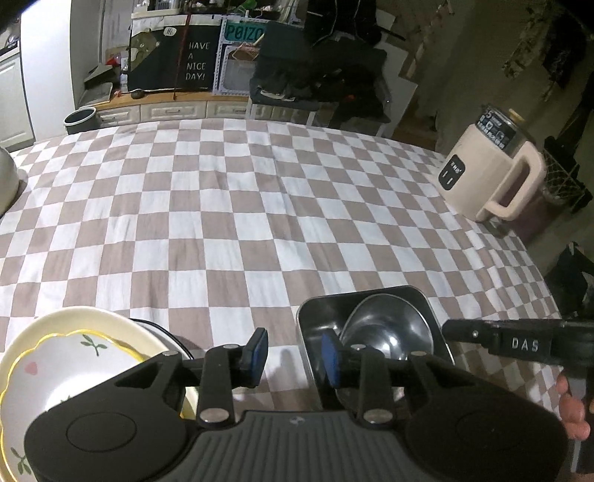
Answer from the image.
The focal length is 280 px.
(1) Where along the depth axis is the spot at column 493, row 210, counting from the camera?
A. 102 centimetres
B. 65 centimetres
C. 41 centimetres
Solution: C
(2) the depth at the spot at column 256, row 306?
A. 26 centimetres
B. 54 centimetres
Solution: A
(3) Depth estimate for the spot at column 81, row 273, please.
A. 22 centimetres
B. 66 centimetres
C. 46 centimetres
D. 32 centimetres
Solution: A
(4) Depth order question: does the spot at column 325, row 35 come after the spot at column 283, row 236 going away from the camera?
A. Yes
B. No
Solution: A
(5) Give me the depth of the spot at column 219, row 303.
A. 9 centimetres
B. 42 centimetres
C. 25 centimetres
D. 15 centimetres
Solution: C
